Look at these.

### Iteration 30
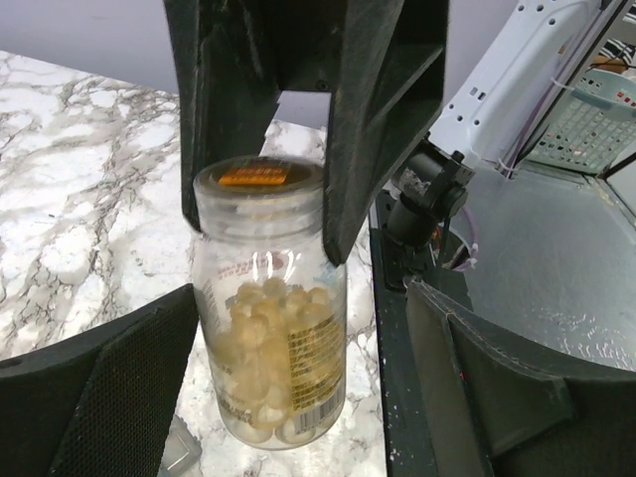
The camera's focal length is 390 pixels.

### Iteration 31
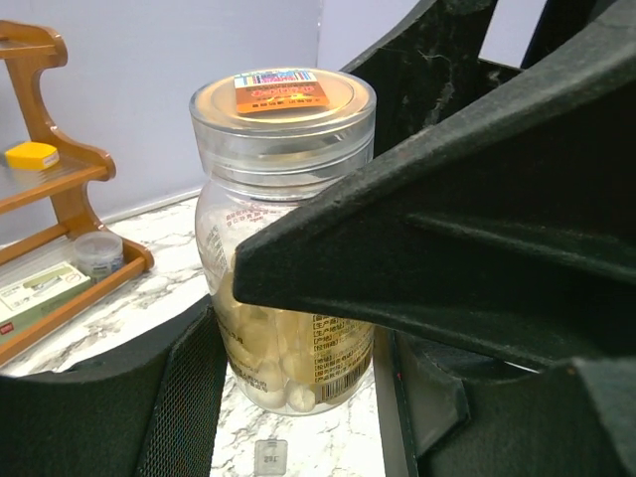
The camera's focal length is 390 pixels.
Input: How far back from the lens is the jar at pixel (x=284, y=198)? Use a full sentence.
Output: The camera is separated from the jar at pixel (x=284, y=198) by 8.3 centimetres.
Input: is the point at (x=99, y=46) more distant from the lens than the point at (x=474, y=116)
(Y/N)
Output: Y
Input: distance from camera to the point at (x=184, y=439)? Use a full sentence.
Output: The z-distance from the camera to the point at (x=184, y=439) is 9.0 centimetres.
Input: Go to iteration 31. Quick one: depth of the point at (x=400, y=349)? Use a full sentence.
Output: The depth of the point at (x=400, y=349) is 9.7 centimetres.
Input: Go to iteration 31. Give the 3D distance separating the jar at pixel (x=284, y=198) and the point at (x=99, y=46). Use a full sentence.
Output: The estimated distance from the point at (x=99, y=46) to the jar at pixel (x=284, y=198) is 64.5 centimetres.
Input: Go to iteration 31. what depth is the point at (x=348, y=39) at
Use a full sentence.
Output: Seen from the camera, the point at (x=348, y=39) lies at a depth of 81.7 centimetres.
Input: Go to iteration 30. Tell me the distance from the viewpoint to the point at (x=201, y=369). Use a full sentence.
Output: The point at (x=201, y=369) has a depth from the camera of 34.6 centimetres.
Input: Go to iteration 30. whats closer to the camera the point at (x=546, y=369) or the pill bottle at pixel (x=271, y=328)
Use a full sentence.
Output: For the point at (x=546, y=369) versus the pill bottle at pixel (x=271, y=328), closer to the camera is the point at (x=546, y=369).
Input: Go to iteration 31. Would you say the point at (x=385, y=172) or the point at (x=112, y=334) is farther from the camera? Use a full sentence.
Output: Depth comparison of the point at (x=385, y=172) and the point at (x=112, y=334): the farther is the point at (x=112, y=334).
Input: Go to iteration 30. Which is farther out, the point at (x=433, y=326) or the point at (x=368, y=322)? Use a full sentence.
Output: Of the point at (x=433, y=326) and the point at (x=368, y=322), the one with the larger depth is the point at (x=368, y=322).
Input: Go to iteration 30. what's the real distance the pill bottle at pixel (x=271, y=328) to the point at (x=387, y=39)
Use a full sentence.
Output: In the real scene, the pill bottle at pixel (x=271, y=328) and the point at (x=387, y=39) are separated by 8.4 centimetres, point to point.
